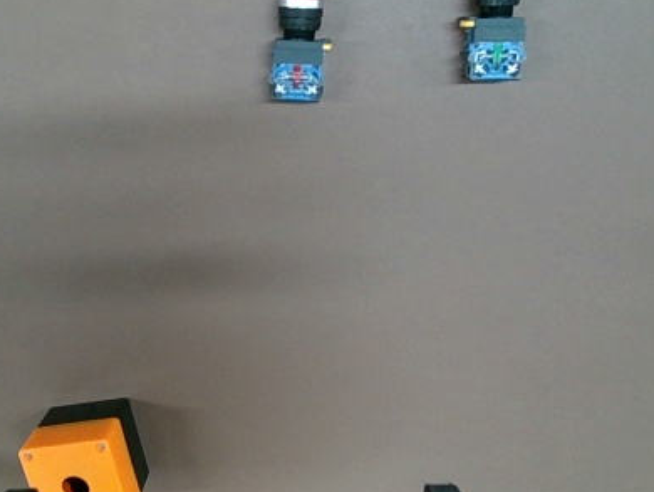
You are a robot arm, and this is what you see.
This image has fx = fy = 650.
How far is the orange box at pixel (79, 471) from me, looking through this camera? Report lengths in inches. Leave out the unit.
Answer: 18.7
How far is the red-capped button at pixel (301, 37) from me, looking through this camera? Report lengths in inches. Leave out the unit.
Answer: 16.9
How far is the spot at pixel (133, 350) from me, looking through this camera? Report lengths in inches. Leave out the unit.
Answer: 20.3
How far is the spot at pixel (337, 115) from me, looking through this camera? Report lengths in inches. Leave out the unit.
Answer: 18.4
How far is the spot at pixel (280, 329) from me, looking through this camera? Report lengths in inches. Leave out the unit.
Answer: 20.3
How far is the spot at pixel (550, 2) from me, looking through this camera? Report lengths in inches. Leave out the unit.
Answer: 17.7
